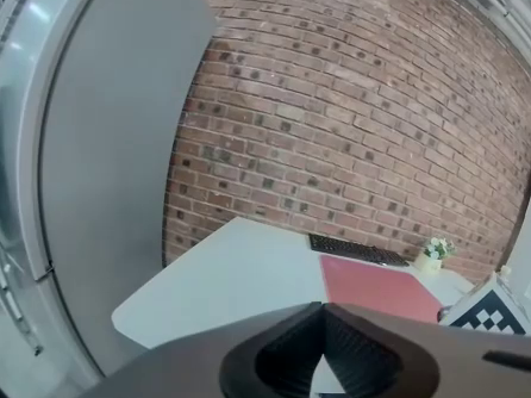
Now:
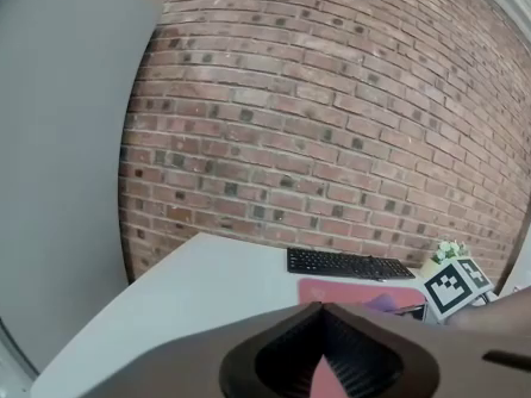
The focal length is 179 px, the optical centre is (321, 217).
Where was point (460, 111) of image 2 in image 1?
[455, 132]
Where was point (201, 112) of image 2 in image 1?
[248, 120]
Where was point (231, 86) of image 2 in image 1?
[274, 101]
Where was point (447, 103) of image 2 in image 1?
[444, 125]
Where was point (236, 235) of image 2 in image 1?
[267, 220]
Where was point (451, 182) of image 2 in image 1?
[445, 192]
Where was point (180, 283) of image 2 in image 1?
[234, 248]
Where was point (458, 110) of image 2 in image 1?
[454, 131]
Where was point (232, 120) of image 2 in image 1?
[274, 129]
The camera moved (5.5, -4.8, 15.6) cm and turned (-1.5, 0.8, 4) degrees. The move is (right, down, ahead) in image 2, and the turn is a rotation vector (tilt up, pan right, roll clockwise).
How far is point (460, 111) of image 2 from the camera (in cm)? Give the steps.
Match in image 1: (455, 132)
Lens distortion: too large to triangulate
Depth by eye ≈ 58.2 cm
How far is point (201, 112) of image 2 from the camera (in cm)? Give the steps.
Match in image 1: (248, 120)
Lens distortion: too large to triangulate
Depth by eye ≈ 45.4 cm
